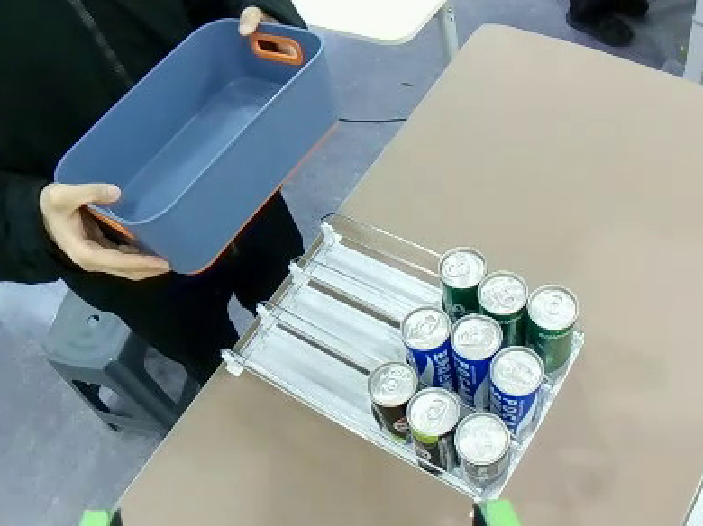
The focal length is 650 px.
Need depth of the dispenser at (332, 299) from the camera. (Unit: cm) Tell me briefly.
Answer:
Estimated at 85.2 centimetres.
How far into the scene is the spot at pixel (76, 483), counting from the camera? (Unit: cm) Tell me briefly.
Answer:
The camera is 173.1 centimetres from the spot at pixel (76, 483).
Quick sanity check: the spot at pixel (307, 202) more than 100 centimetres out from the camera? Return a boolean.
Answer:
True
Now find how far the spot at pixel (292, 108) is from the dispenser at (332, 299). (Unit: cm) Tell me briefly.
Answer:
Looks like 30.0 centimetres.
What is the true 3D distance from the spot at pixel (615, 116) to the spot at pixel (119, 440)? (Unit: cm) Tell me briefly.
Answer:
Close to 158.2 centimetres.
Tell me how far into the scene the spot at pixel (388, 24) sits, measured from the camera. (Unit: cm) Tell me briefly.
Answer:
117.9 centimetres from the camera.
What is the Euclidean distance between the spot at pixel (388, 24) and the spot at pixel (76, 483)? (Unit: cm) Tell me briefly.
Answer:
Approximately 152.3 centimetres.
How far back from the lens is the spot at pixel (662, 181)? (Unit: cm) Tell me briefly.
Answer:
The depth is 85.4 centimetres.
